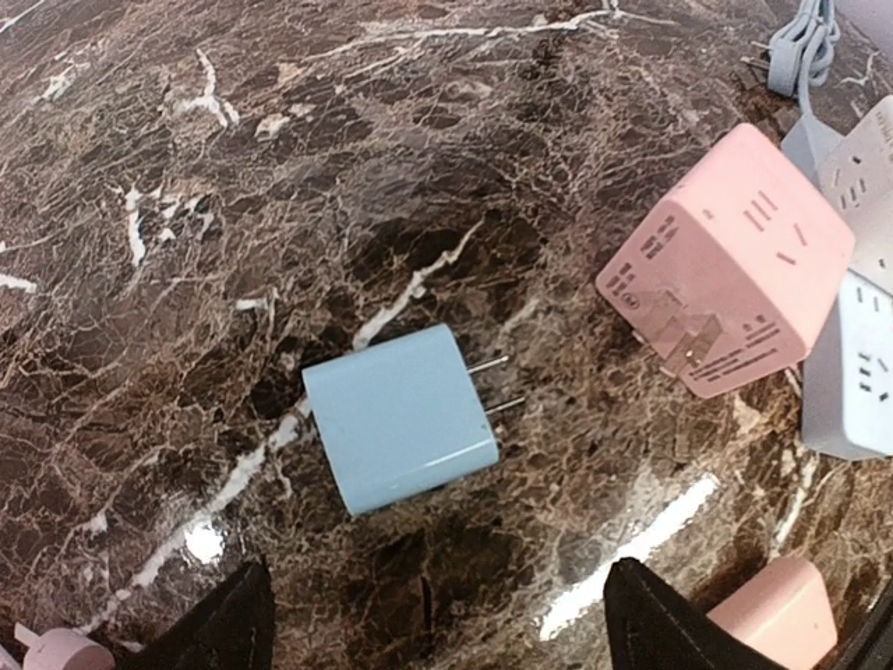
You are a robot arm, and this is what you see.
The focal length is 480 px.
Input: If the gripper moves right in the camera's view, relative to the white adapter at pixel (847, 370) is it heading toward it or away from it?
Output: toward it
Input: Dragging the plug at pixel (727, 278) to the right in the image: away from the centre or toward the centre?
Output: away from the centre
Input: Which side border of the image, right or left, has more space between it and the white adapter?
Output: left
